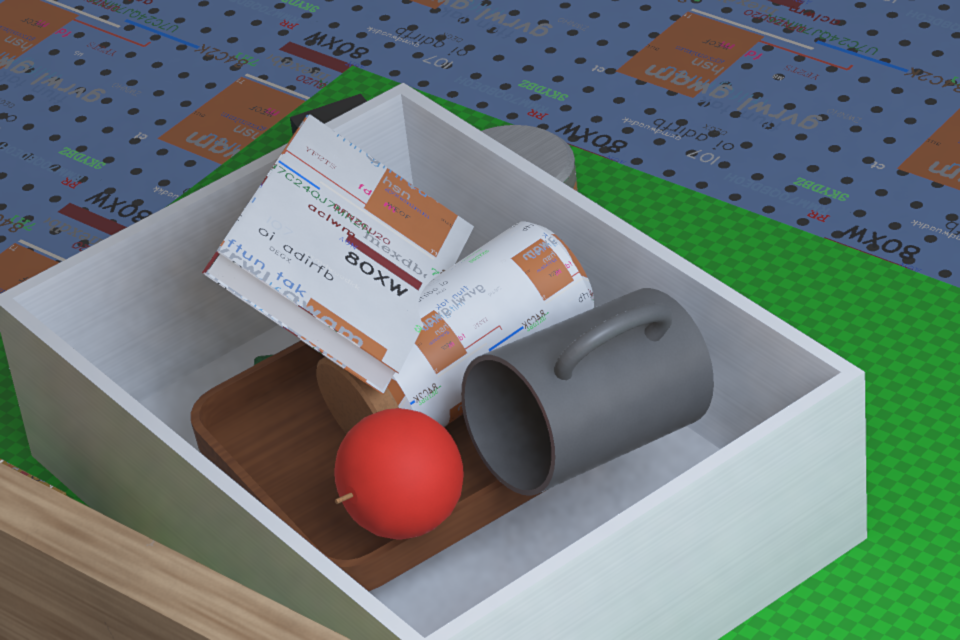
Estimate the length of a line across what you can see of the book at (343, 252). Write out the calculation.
Physical size ≈ 10.9 cm
Endpoints: (255, 193), (417, 302)
Apparent size = √((417 − 255)² + (302 − 193)²) = 195 px
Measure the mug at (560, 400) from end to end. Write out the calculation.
Physical size ≈ 13.7 cm
Endpoints: (472, 441), (702, 336)
Apparent size = √((702 − 472)² + (441 − 336)²) = 253 px
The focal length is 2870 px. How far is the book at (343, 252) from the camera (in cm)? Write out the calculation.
Depth = focal length × physical size ÷ apparent size = 2870 × 10.9 ÷ 195 = 160.4 cm
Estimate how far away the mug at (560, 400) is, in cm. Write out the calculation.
Depth = focal length × physical size ÷ apparent size = 2870 × 13.7 ÷ 253 = 155.4 cm
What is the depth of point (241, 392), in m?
1.667
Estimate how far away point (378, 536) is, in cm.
157.5
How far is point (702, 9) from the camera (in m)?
3.433
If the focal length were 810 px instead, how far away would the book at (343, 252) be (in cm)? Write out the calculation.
Depth = focal length × physical size ÷ apparent size = 810 × 10.9 ÷ 195 = 45.3 cm
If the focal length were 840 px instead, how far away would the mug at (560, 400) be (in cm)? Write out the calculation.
Depth = focal length × physical size ÷ apparent size = 840 × 13.7 ÷ 253 = 45.5 cm
